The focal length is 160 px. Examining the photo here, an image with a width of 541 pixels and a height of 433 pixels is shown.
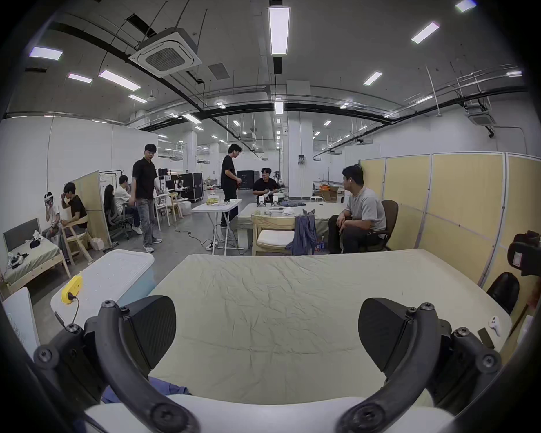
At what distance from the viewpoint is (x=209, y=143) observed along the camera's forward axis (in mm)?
7525

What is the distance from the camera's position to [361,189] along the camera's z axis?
1.470 metres

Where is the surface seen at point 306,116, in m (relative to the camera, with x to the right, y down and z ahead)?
(1.504, -4.097, 5.893)

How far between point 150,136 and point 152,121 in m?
1.652

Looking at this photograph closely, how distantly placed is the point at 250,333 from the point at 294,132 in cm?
688.1

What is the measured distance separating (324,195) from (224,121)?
5.878m

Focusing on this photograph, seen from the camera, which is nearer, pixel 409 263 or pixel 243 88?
pixel 409 263

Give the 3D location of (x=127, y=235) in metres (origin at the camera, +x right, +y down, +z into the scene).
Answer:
(-2.910, 0.378, 2.520)

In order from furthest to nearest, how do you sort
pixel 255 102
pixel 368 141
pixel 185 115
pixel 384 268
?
1. pixel 368 141
2. pixel 255 102
3. pixel 185 115
4. pixel 384 268

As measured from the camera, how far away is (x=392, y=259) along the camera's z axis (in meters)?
0.962

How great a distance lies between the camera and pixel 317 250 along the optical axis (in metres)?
2.182

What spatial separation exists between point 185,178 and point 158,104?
426.1cm

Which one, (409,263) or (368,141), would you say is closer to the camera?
(409,263)

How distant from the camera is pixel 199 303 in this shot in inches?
25.65

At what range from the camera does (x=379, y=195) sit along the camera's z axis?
2356 millimetres

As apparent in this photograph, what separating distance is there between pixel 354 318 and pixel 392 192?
220.1 cm

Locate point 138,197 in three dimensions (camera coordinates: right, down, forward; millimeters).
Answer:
(-2024, -296, 2003)

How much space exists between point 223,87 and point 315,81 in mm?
3983

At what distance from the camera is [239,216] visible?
7.160 ft

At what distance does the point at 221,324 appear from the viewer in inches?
21.70

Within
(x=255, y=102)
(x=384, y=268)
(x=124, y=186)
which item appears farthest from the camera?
(x=255, y=102)

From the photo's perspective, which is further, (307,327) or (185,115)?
(185,115)

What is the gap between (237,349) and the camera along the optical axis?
17.46 inches
